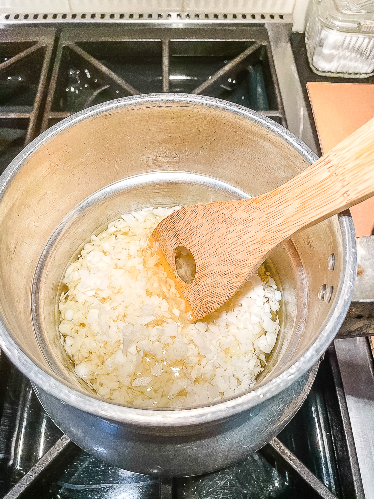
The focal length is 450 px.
How long is the hole in wooden spoon located at x=185, y=264 in reality?

20 mm.

